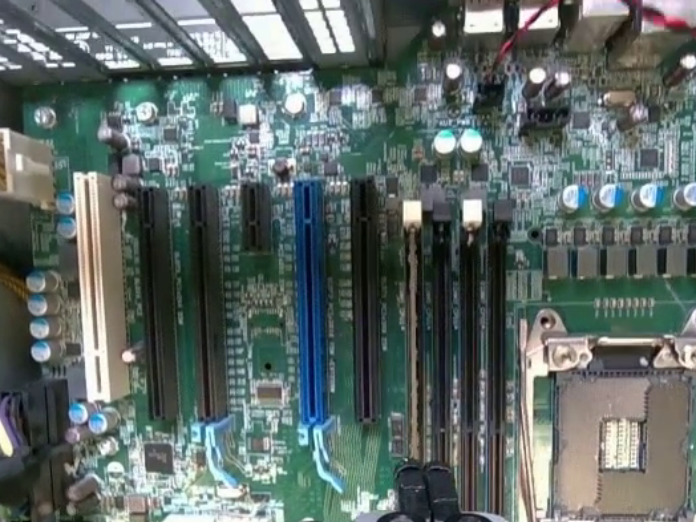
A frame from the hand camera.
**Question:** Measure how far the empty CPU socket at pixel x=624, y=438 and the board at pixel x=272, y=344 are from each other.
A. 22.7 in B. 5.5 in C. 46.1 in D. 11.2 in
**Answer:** B. 5.5 in

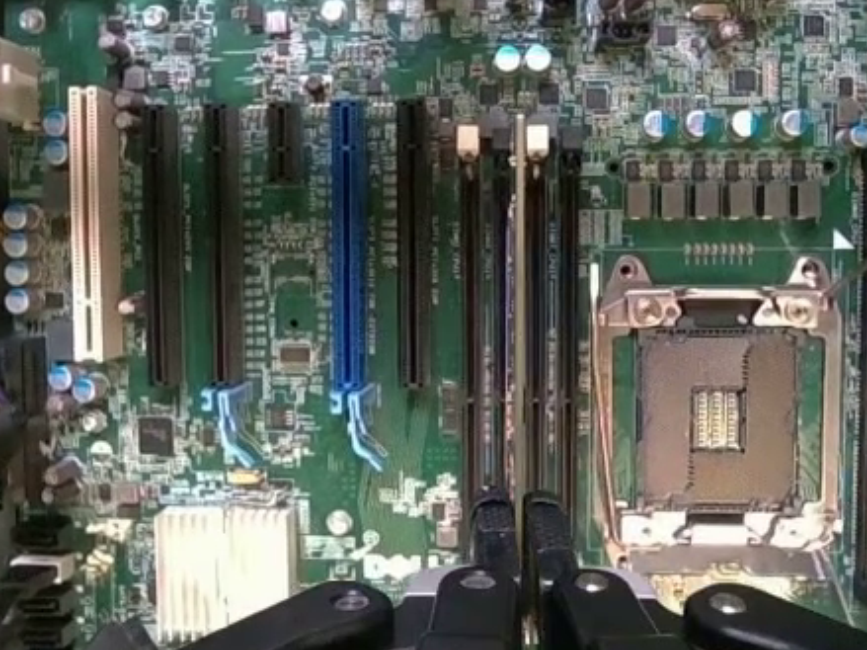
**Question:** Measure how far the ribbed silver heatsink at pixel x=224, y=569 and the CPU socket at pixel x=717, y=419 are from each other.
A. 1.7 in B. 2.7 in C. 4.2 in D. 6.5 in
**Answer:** D. 6.5 in

